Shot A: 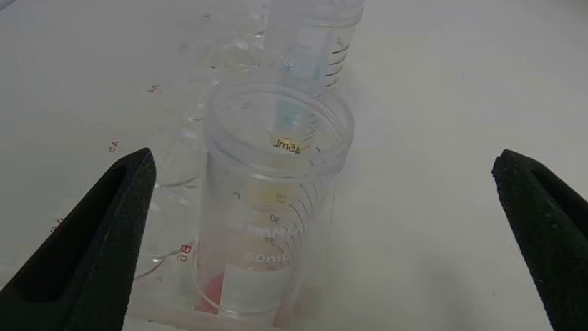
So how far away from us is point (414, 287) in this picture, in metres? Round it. 0.22 m
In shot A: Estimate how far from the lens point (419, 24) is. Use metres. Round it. 0.47 m
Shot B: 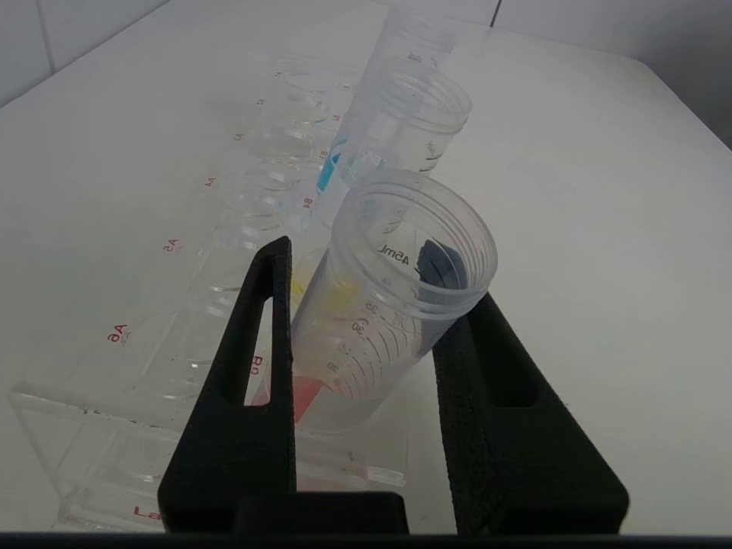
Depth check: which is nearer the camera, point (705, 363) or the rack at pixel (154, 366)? the rack at pixel (154, 366)
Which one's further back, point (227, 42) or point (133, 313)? point (227, 42)
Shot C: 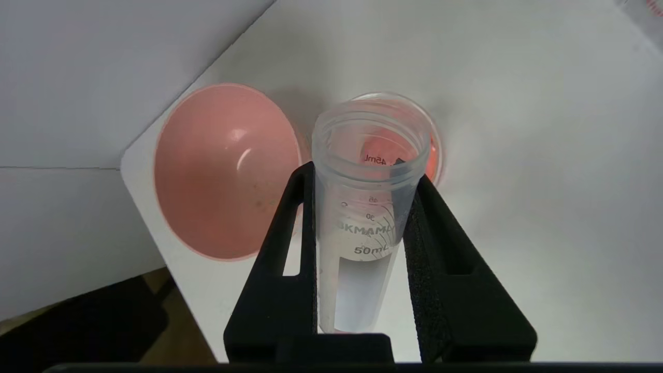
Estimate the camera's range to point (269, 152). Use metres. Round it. 0.34 m
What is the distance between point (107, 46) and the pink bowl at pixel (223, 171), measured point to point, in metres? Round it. 0.15 m
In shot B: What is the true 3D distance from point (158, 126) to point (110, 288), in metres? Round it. 0.16 m
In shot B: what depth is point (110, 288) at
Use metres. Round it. 0.22 m
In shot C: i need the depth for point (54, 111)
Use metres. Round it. 0.30 m
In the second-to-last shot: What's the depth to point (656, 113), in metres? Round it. 0.56 m
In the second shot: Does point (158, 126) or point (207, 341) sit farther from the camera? point (158, 126)
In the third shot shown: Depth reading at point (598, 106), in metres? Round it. 0.25 m
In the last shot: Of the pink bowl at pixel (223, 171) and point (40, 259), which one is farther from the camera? point (40, 259)
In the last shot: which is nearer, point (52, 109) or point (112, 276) point (52, 109)
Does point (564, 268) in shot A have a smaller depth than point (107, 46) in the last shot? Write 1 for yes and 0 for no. 1
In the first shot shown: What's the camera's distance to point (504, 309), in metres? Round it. 0.22 m
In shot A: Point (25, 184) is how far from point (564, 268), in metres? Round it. 0.24 m
